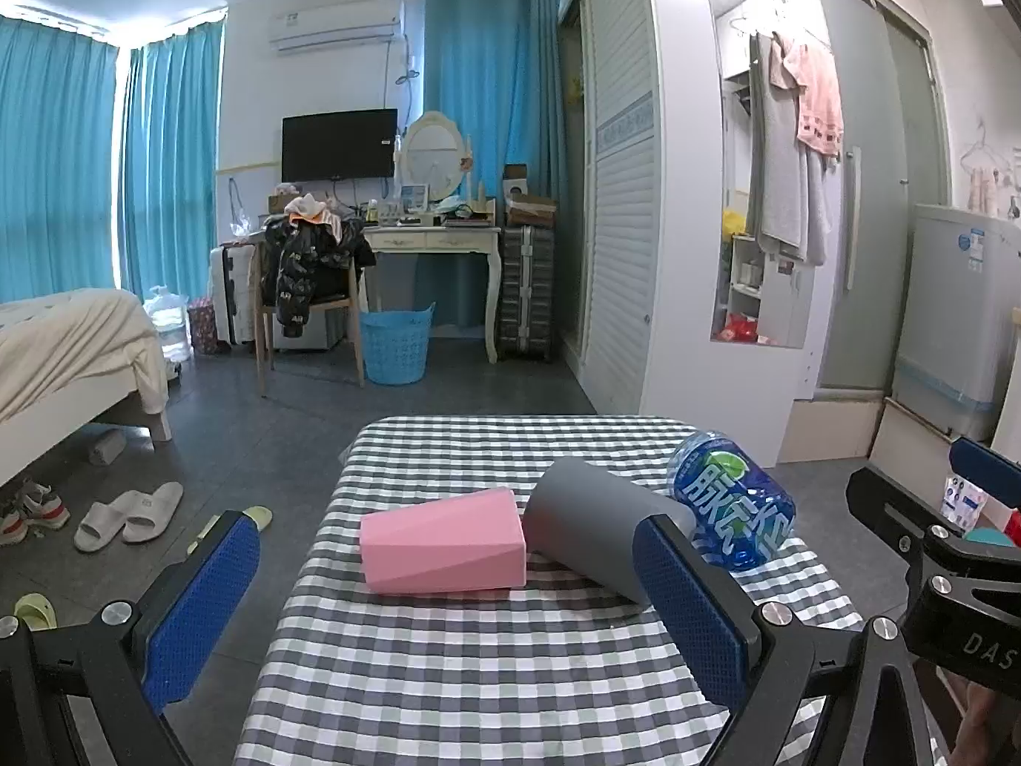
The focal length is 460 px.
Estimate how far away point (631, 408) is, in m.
1.328
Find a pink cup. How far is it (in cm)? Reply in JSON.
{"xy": [443, 540], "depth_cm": 24.9}
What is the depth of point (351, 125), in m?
2.343
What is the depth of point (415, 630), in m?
0.241
